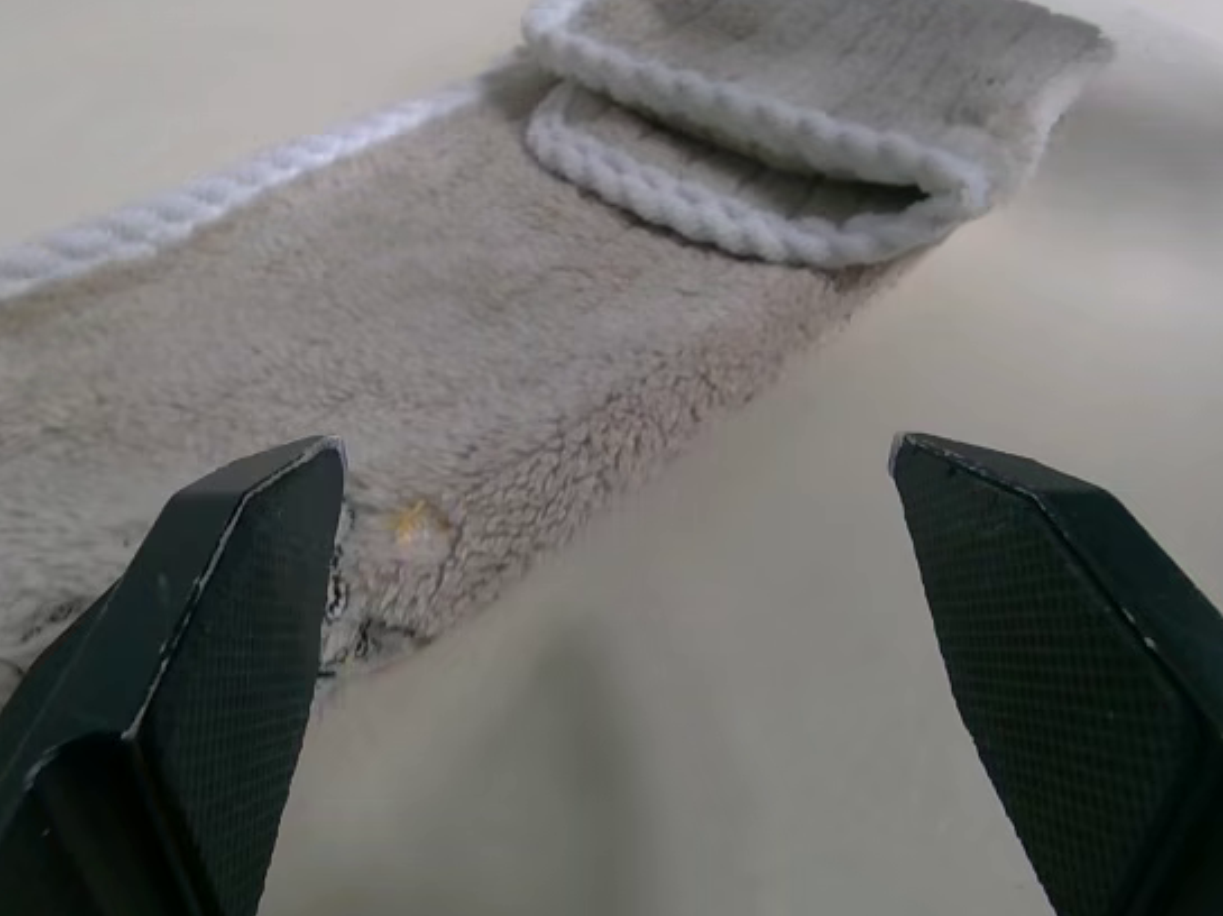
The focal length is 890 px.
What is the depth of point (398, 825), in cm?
11.1
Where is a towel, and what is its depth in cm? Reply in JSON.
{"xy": [791, 99], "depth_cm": 19.5}
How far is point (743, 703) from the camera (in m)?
0.13
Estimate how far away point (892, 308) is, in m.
0.19
